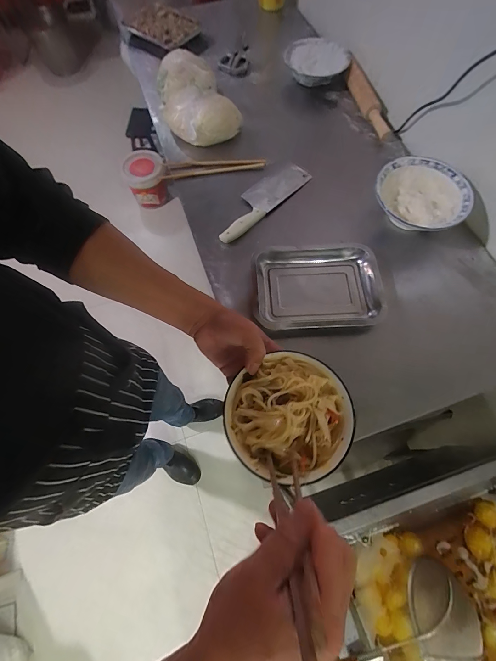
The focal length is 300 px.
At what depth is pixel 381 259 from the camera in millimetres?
704

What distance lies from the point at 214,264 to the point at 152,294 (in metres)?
0.27

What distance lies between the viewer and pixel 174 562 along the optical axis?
113.6 cm

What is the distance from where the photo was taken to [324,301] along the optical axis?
60.0cm

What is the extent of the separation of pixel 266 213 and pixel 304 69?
44.5 cm

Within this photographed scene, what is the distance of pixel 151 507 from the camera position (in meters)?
1.20

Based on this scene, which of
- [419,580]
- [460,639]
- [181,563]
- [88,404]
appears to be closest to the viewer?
[88,404]

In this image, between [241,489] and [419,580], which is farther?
[241,489]

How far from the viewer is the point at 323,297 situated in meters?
0.60

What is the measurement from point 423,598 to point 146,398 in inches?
25.70

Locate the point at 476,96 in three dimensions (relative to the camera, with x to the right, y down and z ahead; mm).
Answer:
(477, -489, 625)

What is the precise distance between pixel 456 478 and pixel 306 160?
2.779ft

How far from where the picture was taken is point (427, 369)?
2.517ft

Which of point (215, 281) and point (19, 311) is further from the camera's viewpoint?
point (215, 281)

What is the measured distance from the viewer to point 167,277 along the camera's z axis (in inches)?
15.15

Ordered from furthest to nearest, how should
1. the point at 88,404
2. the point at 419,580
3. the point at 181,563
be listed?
the point at 181,563
the point at 419,580
the point at 88,404

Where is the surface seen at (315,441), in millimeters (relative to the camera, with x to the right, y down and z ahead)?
(77, 126, 338)

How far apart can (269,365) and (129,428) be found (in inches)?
12.62

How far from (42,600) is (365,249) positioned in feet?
5.16

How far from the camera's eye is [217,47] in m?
0.89

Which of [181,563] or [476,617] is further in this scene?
[181,563]

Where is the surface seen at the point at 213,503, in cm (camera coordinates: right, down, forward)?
(-14.1, 70.5, 121.6)

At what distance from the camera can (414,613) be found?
0.55m
